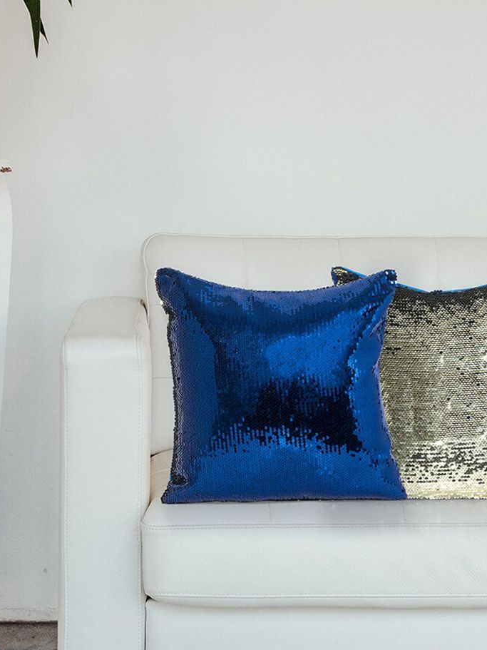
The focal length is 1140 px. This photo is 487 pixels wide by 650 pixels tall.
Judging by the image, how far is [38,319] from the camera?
2.81m

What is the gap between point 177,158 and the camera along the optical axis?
2776 mm

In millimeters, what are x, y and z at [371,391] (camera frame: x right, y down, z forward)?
(224, 115, 1987)

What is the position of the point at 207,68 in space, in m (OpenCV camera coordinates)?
(-0.09, -0.63, 2.75)

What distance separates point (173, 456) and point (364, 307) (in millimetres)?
426

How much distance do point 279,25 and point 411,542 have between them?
1.41m

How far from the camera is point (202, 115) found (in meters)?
2.77

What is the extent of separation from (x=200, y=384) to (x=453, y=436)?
46cm

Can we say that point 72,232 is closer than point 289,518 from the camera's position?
No

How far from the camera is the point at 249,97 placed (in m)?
2.76

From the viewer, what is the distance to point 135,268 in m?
2.80

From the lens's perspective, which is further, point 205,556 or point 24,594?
point 24,594

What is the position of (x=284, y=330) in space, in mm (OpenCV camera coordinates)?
(72, 10, 1973)

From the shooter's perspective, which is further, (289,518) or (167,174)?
(167,174)

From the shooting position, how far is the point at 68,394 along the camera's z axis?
1.89 meters

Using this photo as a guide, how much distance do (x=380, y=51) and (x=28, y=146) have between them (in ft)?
2.92

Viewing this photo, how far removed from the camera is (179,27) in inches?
108

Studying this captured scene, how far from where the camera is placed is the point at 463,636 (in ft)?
6.26

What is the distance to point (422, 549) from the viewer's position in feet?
6.10

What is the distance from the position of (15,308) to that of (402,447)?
3.84 ft

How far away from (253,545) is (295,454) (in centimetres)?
17
